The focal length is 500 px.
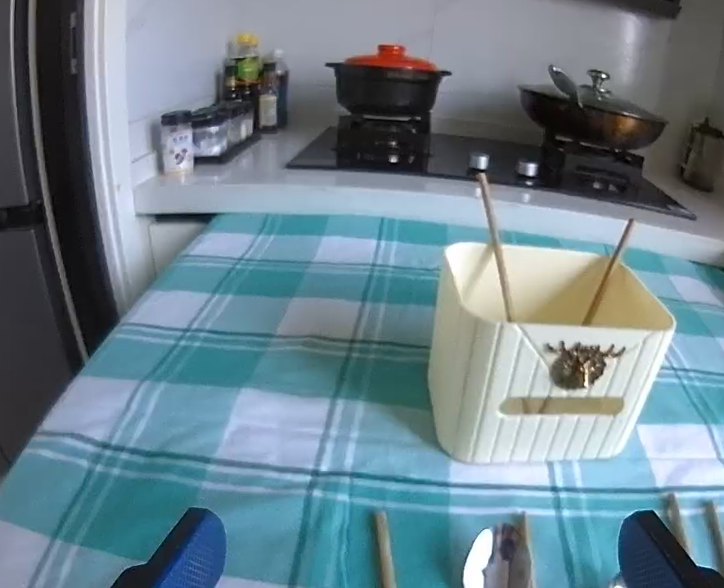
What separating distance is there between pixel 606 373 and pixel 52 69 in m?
0.848

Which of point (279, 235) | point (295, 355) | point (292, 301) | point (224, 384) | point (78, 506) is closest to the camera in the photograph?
point (78, 506)

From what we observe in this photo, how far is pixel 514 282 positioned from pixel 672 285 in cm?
41.2

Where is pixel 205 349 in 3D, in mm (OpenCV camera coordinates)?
(-157, 52, 488)

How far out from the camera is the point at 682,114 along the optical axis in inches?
44.73

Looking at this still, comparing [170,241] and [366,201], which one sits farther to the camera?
[170,241]

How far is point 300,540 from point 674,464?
0.312 metres

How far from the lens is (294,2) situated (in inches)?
45.32

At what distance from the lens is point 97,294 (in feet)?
2.714

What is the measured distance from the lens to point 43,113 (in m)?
0.675

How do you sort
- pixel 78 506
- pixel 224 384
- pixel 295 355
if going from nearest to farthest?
pixel 78 506 < pixel 224 384 < pixel 295 355

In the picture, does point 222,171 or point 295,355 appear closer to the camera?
point 295,355

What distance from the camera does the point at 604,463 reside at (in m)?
0.357

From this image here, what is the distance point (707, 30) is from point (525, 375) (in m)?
1.342

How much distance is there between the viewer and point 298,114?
1286 mm

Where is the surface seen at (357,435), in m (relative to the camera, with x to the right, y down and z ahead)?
(-0.005, 0.110, 0.385)

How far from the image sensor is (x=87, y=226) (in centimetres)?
76.5

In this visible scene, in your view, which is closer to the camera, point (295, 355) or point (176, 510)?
point (176, 510)

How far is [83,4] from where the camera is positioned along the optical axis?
589mm

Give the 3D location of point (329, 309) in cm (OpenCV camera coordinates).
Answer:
(-3.6, 1.7, 55.5)

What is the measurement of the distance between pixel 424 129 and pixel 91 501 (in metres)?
0.902

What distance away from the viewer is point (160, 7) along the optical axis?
76.9 cm

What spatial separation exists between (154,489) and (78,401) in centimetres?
14.3
